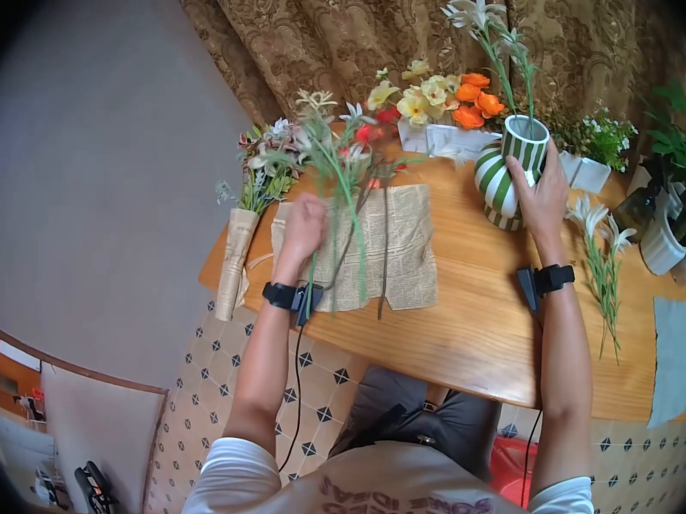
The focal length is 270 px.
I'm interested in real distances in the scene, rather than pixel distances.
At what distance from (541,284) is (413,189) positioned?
32.0 centimetres

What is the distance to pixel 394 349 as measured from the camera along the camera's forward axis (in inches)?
15.87

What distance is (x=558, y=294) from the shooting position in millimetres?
268

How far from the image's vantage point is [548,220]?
0.923 feet

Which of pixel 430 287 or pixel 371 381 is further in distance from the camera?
pixel 371 381

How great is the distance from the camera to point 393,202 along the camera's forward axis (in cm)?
53.3

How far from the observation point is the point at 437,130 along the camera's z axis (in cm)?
49.3

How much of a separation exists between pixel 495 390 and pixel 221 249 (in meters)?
0.676

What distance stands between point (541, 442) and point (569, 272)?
241 millimetres

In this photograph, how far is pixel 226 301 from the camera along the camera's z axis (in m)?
0.527

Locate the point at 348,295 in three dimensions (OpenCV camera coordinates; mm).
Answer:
(10, 68, 468)

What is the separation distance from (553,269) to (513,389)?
19.3cm

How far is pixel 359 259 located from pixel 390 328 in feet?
0.469

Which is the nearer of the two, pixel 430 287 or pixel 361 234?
pixel 430 287

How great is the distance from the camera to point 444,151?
484 millimetres

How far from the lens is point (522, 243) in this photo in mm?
401

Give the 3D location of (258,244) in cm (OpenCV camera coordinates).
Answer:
(-20.4, -3.1, 61.6)

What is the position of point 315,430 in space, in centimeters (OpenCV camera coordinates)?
(-13.5, 81.3, 104.6)

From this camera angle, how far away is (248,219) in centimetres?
58.0

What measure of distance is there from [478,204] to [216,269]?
0.633 meters
